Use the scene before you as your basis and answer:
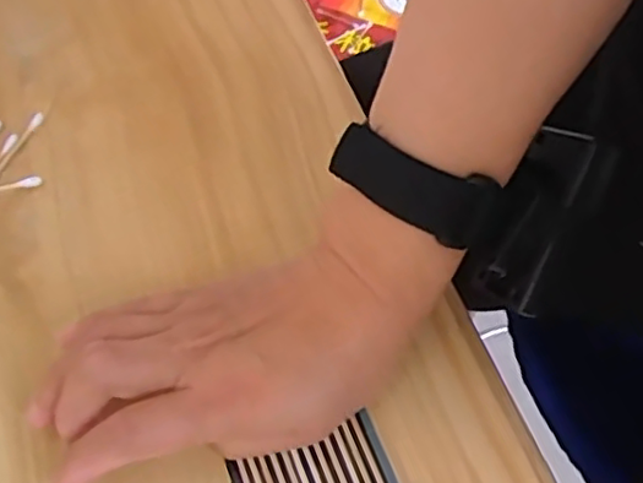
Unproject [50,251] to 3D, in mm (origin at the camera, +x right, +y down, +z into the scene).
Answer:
(-128, 5, 335)

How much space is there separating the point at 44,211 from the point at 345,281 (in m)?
0.164

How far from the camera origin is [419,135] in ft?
0.832

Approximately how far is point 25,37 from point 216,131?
137 millimetres

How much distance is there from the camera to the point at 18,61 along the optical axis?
399mm

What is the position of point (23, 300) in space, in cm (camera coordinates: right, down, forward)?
(-13.5, 2.7, 32.1)

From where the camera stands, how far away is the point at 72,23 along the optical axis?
0.415 metres

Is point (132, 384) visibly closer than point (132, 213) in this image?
Yes

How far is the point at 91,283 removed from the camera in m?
0.321

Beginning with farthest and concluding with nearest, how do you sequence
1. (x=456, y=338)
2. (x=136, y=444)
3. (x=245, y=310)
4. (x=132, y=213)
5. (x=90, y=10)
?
(x=90, y=10) > (x=132, y=213) > (x=456, y=338) > (x=245, y=310) > (x=136, y=444)

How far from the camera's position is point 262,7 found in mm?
428

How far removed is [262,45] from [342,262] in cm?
17.9

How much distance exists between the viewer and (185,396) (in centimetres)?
25.8

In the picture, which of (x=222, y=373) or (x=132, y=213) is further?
(x=132, y=213)

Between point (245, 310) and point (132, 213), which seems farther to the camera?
point (132, 213)

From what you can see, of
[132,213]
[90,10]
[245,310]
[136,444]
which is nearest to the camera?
[136,444]

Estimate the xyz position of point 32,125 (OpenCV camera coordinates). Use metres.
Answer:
(-0.153, -0.061, 0.375)

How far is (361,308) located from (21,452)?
5.88 inches

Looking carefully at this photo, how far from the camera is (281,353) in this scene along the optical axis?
0.265 meters

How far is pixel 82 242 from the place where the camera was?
1.103 ft

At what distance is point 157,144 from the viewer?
367 mm

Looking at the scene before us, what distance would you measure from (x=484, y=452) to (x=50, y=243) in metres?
0.216

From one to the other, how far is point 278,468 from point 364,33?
3.133 feet
